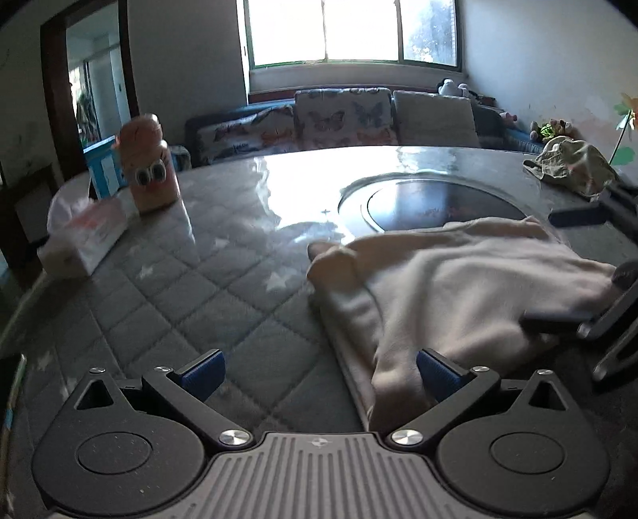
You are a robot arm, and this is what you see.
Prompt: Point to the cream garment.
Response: x=459, y=288

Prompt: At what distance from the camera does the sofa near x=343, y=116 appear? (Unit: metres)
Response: I'd estimate 1.608 meters.

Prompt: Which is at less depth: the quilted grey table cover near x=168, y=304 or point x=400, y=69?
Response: It looks like the quilted grey table cover near x=168, y=304 is nearer.

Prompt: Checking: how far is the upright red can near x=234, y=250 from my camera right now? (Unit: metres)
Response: There isn't an upright red can in this view.

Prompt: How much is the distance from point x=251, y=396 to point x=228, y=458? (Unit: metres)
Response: Approximately 0.118 meters.

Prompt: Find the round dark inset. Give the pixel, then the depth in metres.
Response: x=439, y=204, 0.362 meters

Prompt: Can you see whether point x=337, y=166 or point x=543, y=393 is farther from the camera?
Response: Looks like point x=337, y=166.

